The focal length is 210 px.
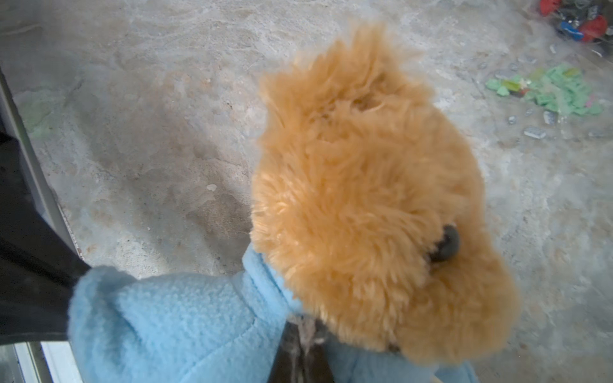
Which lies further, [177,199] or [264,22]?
[264,22]

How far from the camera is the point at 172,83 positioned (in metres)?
0.235

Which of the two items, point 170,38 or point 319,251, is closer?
point 319,251

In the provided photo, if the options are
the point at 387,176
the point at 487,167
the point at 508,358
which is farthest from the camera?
the point at 487,167

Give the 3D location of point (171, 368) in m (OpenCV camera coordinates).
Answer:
(-0.048, 0.059, 0.084)

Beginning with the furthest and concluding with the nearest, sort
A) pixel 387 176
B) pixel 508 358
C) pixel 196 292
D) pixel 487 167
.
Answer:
pixel 487 167 > pixel 508 358 > pixel 196 292 > pixel 387 176

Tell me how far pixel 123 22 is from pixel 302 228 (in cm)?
34.7

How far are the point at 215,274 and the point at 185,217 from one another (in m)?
0.058

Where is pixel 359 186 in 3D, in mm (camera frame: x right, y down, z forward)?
(21, -6, 71)

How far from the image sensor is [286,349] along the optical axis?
0.240ft

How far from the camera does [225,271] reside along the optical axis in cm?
18.9

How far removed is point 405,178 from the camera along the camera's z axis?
2.74 inches

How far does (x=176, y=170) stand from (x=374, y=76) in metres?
0.200

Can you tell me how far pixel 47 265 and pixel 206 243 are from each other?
12.0 centimetres

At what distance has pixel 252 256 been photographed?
100mm

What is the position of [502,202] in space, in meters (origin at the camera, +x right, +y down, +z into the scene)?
(0.187, -0.004, 0.194)

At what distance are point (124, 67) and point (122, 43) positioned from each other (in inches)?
1.32

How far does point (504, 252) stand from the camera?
18.4 centimetres

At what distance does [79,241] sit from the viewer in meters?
0.200

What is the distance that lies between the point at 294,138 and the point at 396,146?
34 mm

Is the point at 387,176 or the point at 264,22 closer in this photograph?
the point at 387,176

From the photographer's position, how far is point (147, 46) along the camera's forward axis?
0.813 feet

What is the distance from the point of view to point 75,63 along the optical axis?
0.246 m
